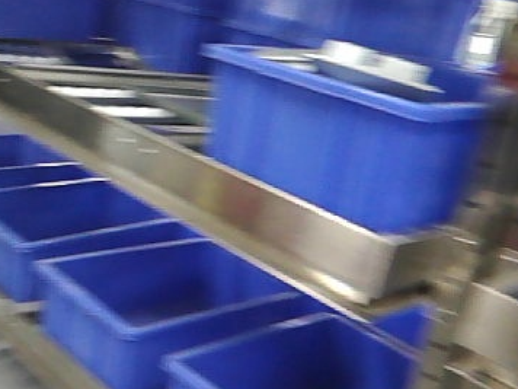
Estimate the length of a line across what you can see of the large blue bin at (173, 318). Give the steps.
True size ≈ 56.6 cm
Endpoints: (53, 336), (300, 301)
Apparent size = √((300 − 53)² + (336 − 301)²) = 249 px
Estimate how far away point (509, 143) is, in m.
0.732
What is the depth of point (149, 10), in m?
1.919
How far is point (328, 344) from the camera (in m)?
1.647
